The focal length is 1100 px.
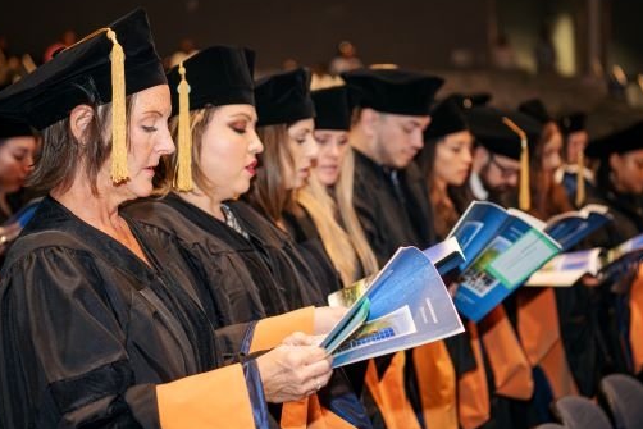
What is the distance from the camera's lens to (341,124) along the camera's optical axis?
486 centimetres

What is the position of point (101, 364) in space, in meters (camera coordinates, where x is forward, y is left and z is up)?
(2.42, 0.48, -0.33)

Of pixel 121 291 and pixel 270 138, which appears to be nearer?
pixel 121 291

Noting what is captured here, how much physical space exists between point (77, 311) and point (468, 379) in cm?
336

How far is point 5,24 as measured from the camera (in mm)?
17939

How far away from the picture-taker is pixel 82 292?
247cm

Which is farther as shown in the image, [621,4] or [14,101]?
[621,4]

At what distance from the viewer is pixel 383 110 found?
5330 millimetres

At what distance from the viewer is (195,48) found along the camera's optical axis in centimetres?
1904

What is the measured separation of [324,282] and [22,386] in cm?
198

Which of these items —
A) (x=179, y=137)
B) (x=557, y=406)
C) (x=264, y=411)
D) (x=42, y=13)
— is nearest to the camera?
(x=264, y=411)

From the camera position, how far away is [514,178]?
22.4 ft

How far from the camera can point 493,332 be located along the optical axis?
5.75 meters

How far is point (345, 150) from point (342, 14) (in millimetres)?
15561

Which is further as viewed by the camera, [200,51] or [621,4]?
[621,4]

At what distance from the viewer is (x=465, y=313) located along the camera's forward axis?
4496 mm

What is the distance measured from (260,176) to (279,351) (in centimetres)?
171

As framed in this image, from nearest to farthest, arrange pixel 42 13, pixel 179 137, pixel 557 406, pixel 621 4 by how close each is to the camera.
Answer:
1. pixel 179 137
2. pixel 557 406
3. pixel 42 13
4. pixel 621 4

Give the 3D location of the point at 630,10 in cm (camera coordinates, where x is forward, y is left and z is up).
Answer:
(2526, -707, 465)

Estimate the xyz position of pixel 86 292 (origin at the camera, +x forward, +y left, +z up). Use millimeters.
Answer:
(2473, 530, -176)

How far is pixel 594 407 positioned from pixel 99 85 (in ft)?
7.49

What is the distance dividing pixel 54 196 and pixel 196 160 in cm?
88

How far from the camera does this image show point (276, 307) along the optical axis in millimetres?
3577
